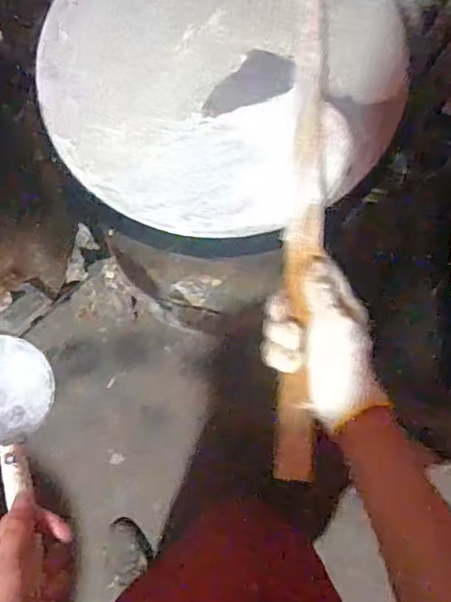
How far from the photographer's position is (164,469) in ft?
4.355

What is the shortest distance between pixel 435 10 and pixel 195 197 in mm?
618

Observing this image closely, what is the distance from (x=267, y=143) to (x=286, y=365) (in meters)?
0.222

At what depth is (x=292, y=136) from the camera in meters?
0.578

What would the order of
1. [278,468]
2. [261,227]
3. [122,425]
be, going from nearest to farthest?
[278,468]
[261,227]
[122,425]

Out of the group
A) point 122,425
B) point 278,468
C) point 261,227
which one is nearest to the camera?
point 278,468

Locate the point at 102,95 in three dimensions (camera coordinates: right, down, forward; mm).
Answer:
(-128, -210, 611)

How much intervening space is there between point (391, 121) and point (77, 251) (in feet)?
2.024

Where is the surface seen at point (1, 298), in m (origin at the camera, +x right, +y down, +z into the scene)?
(-0.338, -0.003, 0.873)

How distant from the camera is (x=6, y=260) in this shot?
839 mm

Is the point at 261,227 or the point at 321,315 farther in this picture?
the point at 261,227

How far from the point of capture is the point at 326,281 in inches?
20.07

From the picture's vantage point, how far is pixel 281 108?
0.588 meters

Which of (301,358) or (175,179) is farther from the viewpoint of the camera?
(175,179)

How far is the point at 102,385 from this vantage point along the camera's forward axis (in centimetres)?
133.6

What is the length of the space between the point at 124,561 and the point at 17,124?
94.4cm

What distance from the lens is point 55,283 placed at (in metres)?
1.013

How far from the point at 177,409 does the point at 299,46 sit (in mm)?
919

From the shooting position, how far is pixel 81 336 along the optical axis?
4.416 feet

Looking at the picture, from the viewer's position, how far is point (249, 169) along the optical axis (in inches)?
22.86

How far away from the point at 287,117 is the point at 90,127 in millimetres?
199

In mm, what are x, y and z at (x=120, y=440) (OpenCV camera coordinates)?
(-241, 318, 1328)

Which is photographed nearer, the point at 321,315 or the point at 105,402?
the point at 321,315
